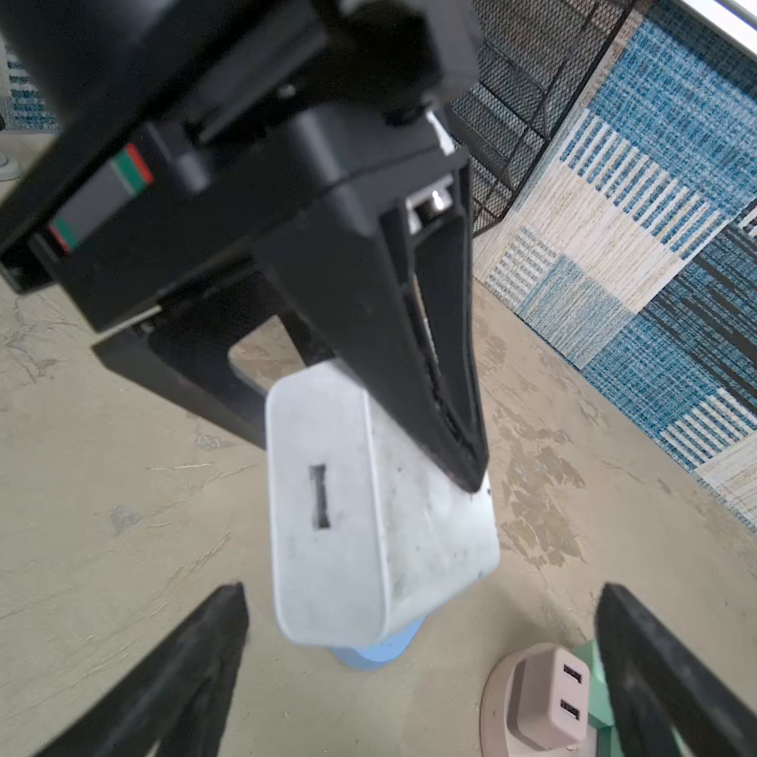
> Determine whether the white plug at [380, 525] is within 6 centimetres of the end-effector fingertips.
Yep
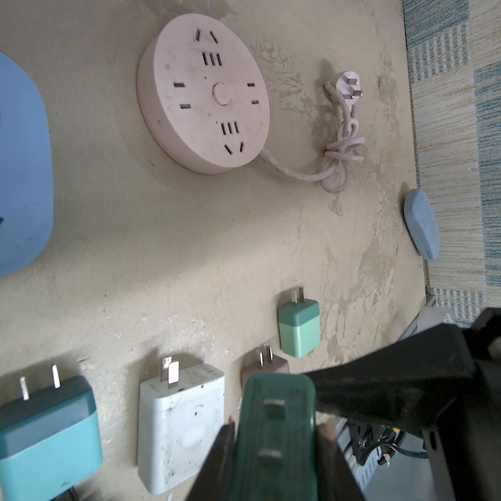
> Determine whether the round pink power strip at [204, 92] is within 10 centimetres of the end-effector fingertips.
Nope
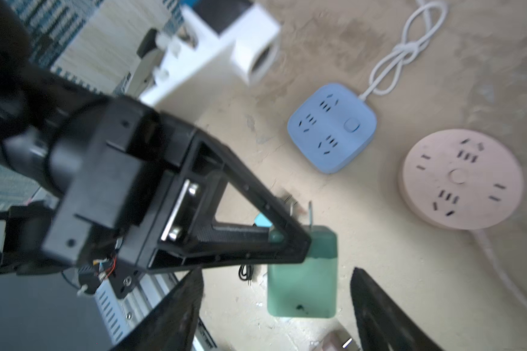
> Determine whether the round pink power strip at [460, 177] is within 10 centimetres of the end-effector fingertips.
Nope
